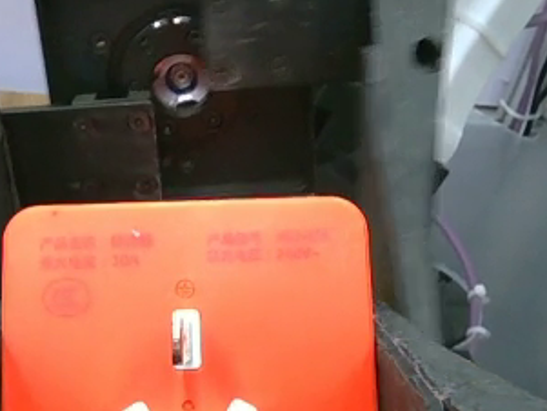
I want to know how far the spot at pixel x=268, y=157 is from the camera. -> I'd say 19.8 cm.
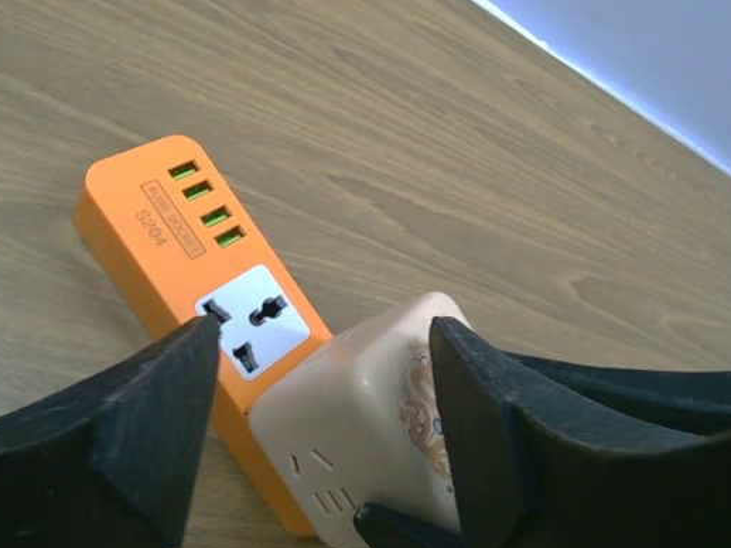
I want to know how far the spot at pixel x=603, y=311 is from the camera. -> I'd say 38.5 cm.
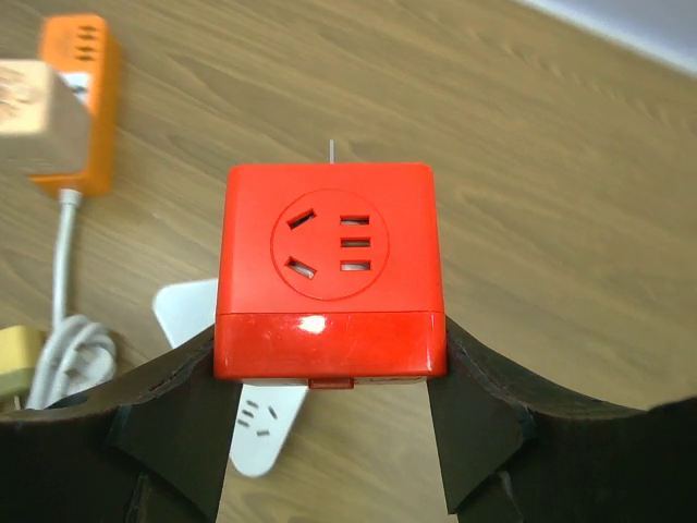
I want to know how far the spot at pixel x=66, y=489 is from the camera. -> I'd say 5.7 cm.
